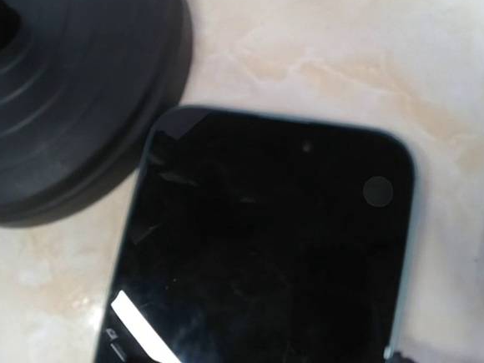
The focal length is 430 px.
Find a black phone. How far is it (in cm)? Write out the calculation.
Location: (264, 248)
Edges: (125, 232), (404, 262)
Span in pixels = √((404 − 125)² + (262 − 232)²) = 281 px
Real span ≈ 7.0 cm
Distance = focal length × real span / span in pixels = 430 × 7.0 / 281 = 10.7 cm
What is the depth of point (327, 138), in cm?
10.9
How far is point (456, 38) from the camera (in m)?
0.12
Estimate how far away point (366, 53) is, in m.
0.12
